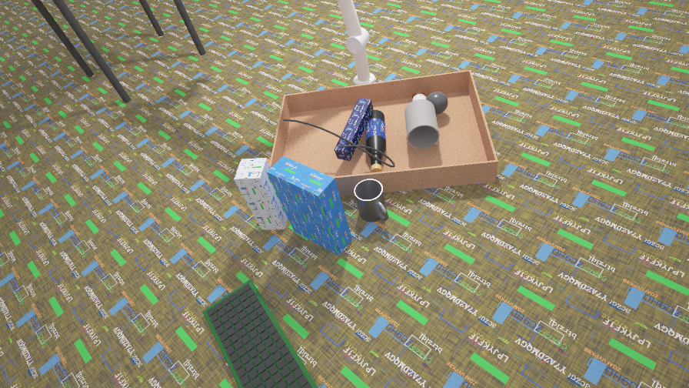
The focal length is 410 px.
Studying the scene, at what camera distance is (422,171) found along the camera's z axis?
3.448 ft

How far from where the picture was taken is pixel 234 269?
3.411 feet

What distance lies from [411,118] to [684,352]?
760 mm

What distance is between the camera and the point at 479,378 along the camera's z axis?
2.552 feet

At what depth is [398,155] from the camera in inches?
46.96

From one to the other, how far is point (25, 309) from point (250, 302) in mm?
625

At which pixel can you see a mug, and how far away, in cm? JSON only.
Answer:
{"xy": [371, 206], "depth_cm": 101.3}

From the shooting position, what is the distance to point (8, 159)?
1551 mm

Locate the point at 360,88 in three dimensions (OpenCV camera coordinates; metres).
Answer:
(0.051, -0.339, 1.336)

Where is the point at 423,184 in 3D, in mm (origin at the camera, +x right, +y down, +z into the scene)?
(207, -25, 1088)

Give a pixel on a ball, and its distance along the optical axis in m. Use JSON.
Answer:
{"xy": [438, 102], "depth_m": 1.209}

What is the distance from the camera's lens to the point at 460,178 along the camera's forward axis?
1068mm

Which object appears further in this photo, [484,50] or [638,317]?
[484,50]

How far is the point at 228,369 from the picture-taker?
875 millimetres

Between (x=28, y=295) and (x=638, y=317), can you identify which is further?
(x=28, y=295)

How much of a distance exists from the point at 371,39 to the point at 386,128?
54.9 centimetres

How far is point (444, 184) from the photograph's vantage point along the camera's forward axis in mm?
1086

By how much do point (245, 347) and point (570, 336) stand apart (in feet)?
2.144

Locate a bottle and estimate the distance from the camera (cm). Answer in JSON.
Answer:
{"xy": [376, 138], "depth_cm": 116.8}

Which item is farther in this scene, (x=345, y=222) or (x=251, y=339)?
(x=345, y=222)

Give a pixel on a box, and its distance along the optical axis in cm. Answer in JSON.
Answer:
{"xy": [260, 193], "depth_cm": 98.8}
